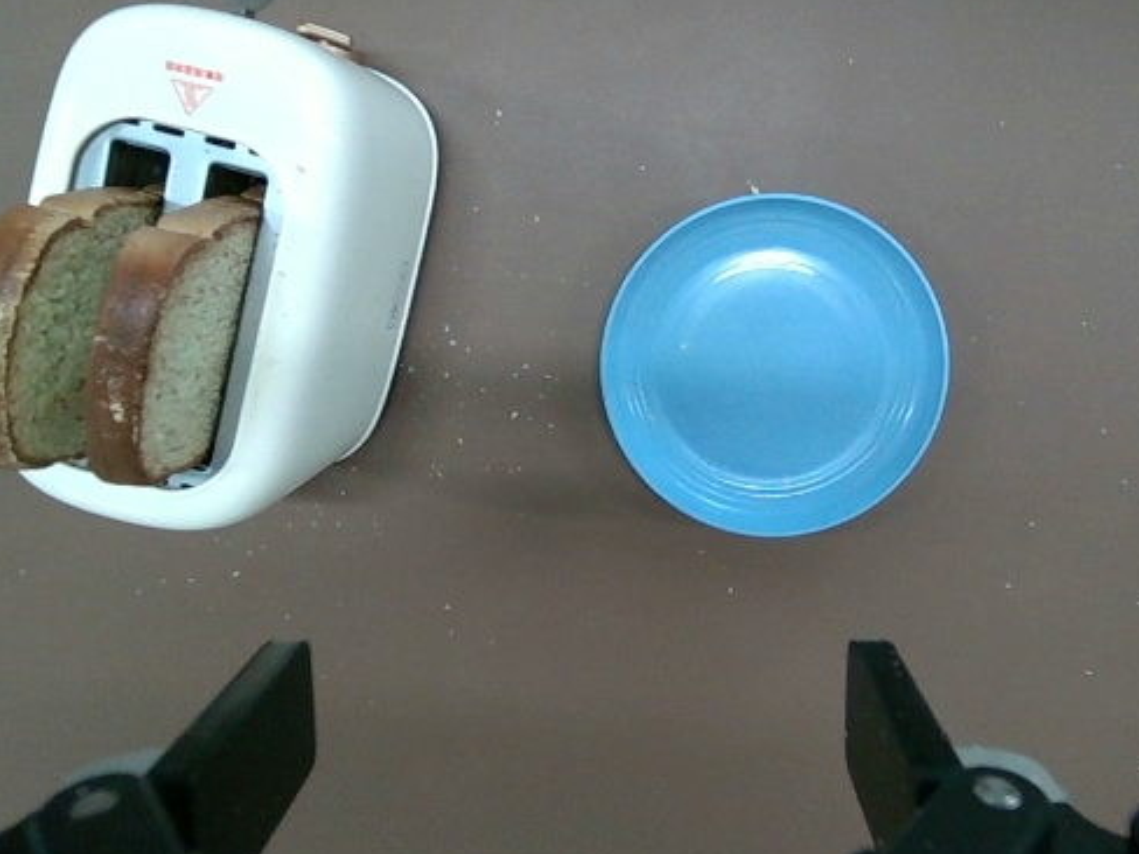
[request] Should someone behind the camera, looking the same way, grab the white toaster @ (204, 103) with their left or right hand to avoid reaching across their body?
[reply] Left.
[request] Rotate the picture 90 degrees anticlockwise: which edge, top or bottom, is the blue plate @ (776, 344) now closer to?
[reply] Top.
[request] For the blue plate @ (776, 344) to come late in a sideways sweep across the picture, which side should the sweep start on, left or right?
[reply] Left.
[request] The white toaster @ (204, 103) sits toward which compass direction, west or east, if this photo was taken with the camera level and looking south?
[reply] East.
